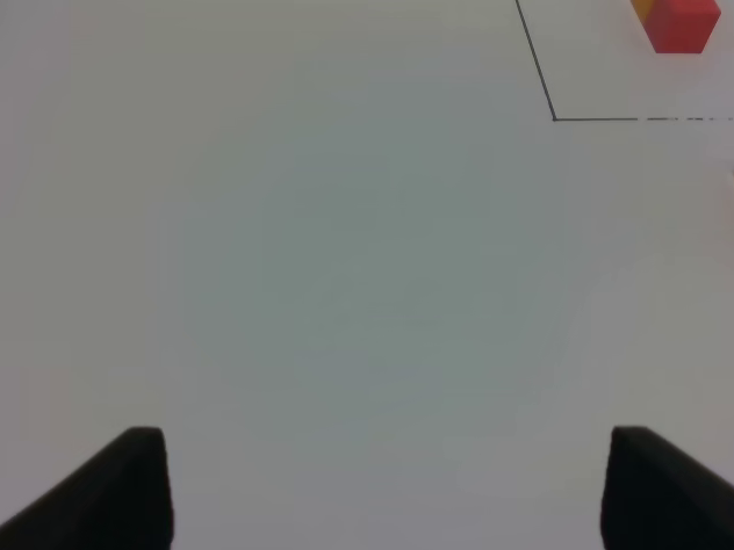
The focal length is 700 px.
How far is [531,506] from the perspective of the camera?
1.139 ft

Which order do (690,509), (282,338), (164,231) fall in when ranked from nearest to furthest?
(690,509), (282,338), (164,231)

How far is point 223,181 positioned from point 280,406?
17.2 centimetres

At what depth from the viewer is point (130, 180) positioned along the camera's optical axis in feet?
1.532

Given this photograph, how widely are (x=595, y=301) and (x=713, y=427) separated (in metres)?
0.094

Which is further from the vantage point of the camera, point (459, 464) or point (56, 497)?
point (459, 464)

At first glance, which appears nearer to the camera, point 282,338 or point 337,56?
point 282,338

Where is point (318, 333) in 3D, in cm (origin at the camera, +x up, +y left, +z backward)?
(-3.4, 2.8, -40.2)

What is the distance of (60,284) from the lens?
0.414 meters

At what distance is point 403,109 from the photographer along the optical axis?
52.4 cm

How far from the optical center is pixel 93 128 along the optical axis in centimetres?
49.5

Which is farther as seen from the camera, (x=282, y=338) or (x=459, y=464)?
(x=282, y=338)

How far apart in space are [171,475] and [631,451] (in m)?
0.281

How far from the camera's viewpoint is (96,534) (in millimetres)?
99

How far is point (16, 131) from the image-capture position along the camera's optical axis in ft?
1.605

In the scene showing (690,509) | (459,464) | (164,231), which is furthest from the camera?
(164,231)

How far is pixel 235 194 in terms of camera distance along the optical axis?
46.4 cm

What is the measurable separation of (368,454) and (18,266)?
0.772 feet

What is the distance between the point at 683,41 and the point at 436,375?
0.371m

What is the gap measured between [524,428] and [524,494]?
0.117 ft

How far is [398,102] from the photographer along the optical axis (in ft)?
1.734

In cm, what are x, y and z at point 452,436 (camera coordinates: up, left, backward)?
(-8.5, -4.5, -36.7)

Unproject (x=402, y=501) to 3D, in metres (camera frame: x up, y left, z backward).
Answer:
(-0.111, -0.017, -0.346)
